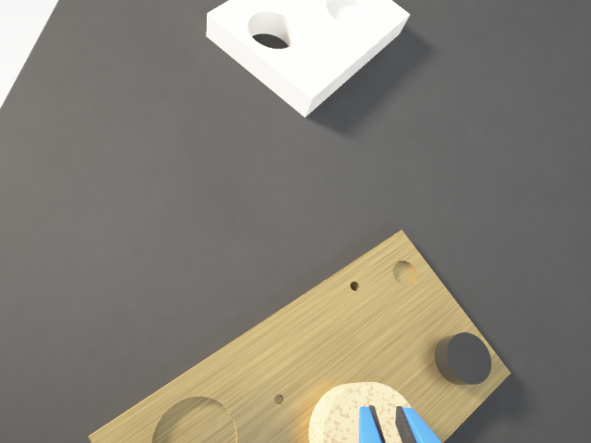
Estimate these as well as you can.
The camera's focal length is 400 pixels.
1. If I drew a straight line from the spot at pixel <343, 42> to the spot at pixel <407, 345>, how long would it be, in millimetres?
203
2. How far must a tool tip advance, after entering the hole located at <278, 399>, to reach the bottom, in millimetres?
3
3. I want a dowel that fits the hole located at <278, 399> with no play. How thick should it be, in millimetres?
4
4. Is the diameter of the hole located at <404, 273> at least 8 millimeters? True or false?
True.
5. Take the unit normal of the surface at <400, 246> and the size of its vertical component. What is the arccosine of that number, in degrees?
0
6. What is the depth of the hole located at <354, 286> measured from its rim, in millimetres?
7
